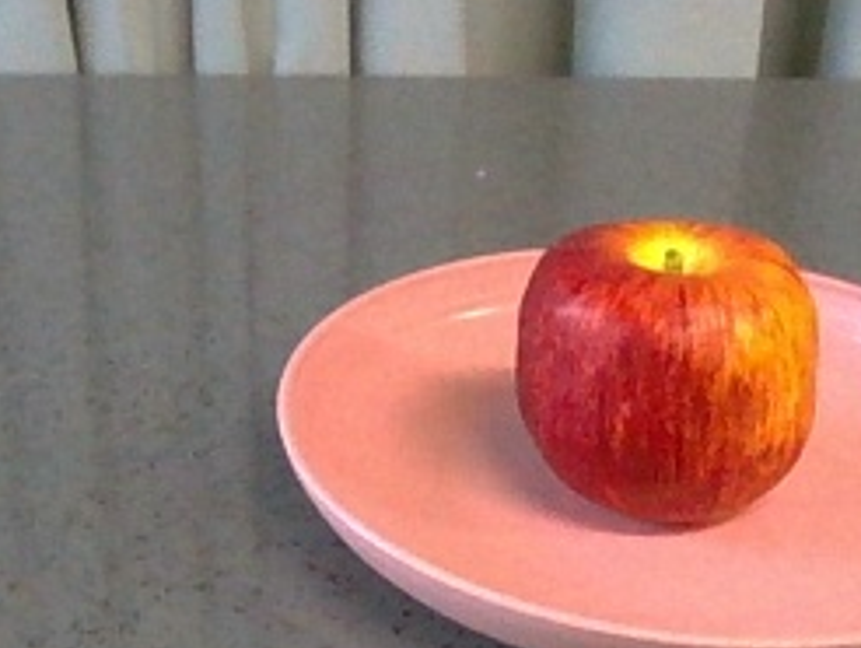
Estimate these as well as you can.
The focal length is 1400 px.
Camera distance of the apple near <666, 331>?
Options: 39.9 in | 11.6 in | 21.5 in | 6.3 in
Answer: 11.6 in
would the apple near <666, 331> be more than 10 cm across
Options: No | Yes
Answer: No
